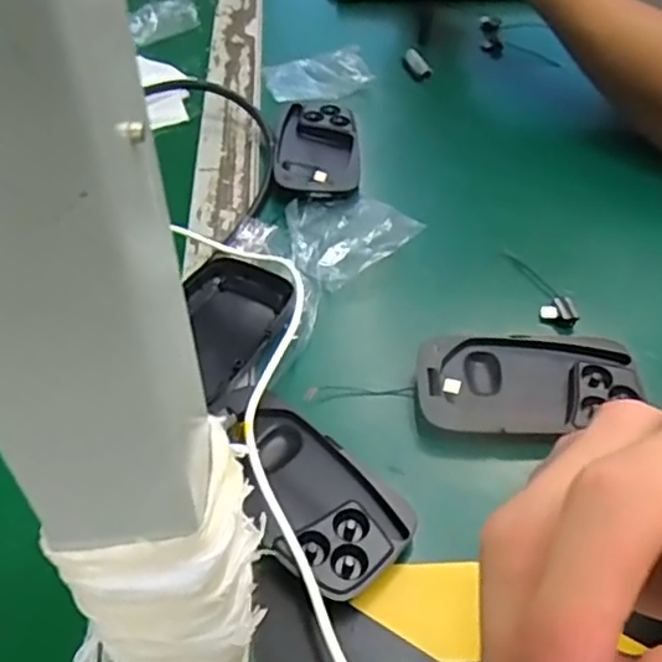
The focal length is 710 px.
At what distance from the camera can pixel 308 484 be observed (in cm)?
30.6

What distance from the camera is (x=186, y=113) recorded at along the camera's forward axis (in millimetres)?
540

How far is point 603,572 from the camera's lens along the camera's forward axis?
0.131 m

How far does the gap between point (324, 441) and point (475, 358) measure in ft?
0.303

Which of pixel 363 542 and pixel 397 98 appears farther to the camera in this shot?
pixel 397 98

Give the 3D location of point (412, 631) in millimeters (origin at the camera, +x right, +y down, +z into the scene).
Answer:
(31, 114, 269)

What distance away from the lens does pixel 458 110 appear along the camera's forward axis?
0.559 metres

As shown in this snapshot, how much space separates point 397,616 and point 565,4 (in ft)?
1.365

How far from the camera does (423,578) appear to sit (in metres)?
0.281

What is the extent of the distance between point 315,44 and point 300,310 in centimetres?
44.7

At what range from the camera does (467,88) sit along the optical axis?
0.574 metres

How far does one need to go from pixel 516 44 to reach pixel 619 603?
566 mm

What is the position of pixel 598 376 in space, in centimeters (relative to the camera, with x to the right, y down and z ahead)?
(12.7, 2.2, 33.9)

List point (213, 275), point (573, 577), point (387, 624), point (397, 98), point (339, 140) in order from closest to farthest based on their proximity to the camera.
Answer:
point (573, 577) < point (387, 624) < point (213, 275) < point (339, 140) < point (397, 98)

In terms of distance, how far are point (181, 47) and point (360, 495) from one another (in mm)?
500

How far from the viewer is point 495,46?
61.1 centimetres

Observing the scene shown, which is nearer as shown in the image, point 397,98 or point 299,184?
point 299,184

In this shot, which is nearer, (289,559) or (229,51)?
(289,559)

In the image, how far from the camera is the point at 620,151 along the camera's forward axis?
52.6 centimetres

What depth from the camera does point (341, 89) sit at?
1.788 feet

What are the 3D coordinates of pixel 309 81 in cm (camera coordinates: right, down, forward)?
(-1.7, -19.4, 55.3)

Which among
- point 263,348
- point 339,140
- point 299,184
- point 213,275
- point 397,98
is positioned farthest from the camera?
point 397,98

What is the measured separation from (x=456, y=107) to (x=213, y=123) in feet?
0.622
